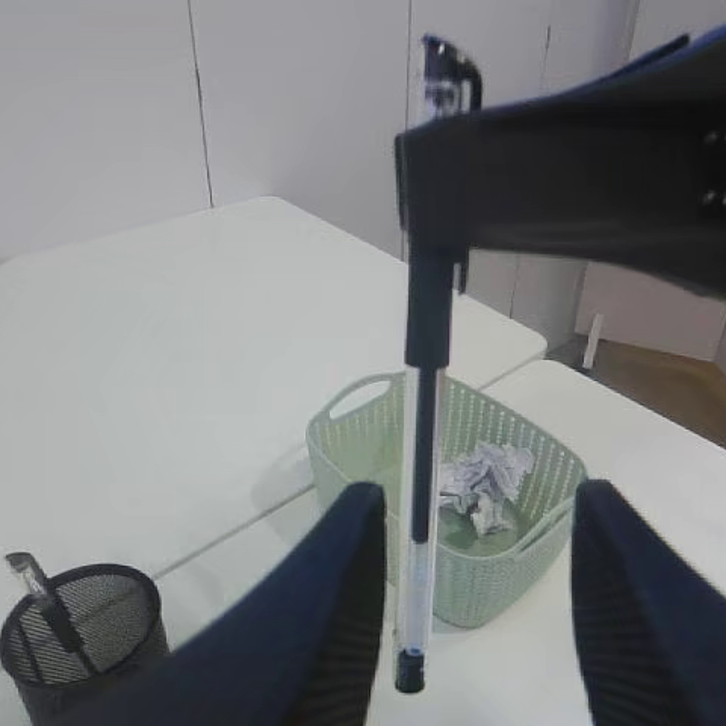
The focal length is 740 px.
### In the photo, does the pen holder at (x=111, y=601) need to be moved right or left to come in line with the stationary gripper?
Right

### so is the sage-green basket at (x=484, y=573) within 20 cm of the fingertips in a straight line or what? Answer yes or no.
No

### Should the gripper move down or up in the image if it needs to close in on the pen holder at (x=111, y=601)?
Down

